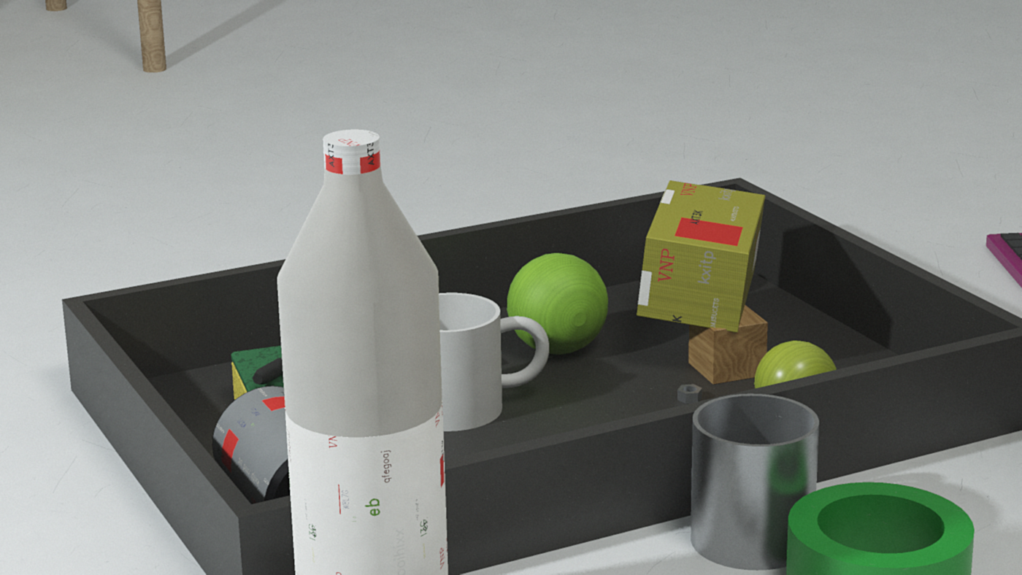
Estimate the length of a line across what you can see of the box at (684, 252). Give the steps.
True size ≈ 8.3 cm
Endpoints: (645, 246), (755, 264)
Apparent size = sqrt((755 - 645)^2 + (264 - 246)^2) = 111 px
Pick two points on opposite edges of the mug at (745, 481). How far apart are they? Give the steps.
True size ≈ 7.8 cm
Endpoints: (691, 479), (816, 484)
Apparent size = sqrt((816 - 691)^2 + (484 - 479)^2) = 125 px
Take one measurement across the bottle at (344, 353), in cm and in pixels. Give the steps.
True size ≈ 8.6 cm
Endpoints: (282, 356), (440, 350)
Apparent size = sqrt((440 - 282)^2 + (356 - 350)^2) = 158 px
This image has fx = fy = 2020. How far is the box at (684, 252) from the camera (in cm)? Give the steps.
Distance = focal length * true size / apparent size = 2020 * 8.3 / 111 = 151.0 cm
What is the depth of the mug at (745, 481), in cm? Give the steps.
Distance = focal length * true size / apparent size = 2020 * 7.8 / 125 = 126.0 cm
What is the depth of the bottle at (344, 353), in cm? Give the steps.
Distance = focal length * true size / apparent size = 2020 * 8.6 / 158 = 109.9 cm
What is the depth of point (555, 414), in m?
1.480
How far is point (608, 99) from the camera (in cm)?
227.5
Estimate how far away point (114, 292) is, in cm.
152.7
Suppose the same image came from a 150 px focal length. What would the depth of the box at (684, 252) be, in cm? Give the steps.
Distance = focal length * true size / apparent size = 150 * 8.3 / 111 = 11.2 cm
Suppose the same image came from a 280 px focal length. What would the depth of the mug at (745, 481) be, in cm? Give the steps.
Distance = focal length * true size / apparent size = 280 * 7.8 / 125 = 17.5 cm
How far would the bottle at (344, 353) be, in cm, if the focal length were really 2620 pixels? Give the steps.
Distance = focal length * true size / apparent size = 2620 * 8.6 / 158 = 142.6 cm
